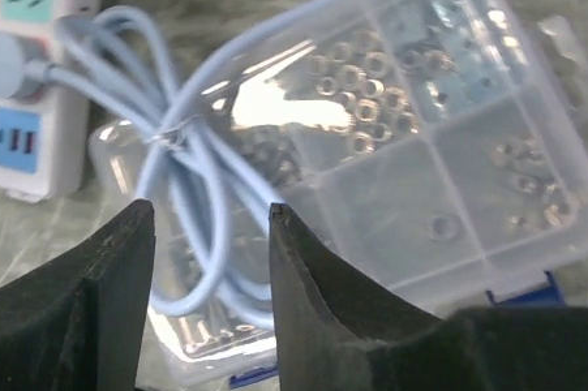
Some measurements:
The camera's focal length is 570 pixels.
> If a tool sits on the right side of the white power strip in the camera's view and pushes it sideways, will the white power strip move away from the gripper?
yes
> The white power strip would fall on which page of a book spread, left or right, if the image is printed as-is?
left
